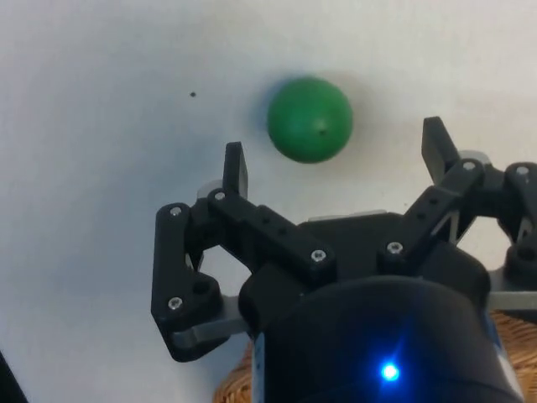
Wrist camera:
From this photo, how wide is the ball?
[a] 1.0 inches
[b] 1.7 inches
b
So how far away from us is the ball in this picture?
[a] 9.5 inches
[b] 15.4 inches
a
